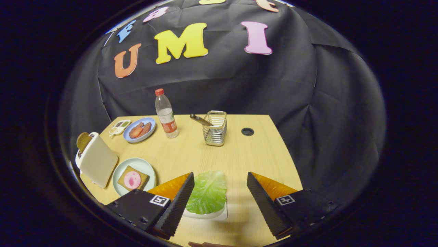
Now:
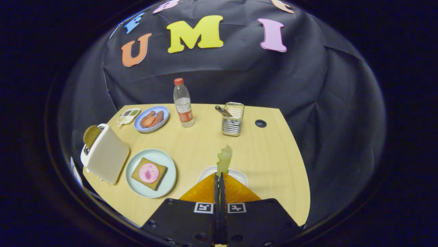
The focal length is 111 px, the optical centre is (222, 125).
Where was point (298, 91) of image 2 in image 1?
[288, 94]
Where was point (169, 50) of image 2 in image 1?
[157, 61]
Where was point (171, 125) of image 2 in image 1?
[157, 135]
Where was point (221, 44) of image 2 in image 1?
[205, 52]
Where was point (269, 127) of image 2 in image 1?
[257, 135]
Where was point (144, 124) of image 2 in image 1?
[132, 135]
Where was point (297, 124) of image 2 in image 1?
[292, 129]
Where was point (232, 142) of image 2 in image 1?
[215, 152]
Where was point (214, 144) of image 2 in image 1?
[196, 154]
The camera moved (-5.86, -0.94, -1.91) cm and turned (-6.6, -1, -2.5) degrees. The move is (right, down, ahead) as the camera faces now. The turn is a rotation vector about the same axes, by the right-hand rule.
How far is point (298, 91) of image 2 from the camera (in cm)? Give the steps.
Same point in image 1: (288, 94)
Lens distortion: too large to triangulate
Depth ≈ 58.1 cm
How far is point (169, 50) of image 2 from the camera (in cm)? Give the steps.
Same point in image 1: (157, 61)
Lens distortion: too large to triangulate
Depth ≈ 47.0 cm
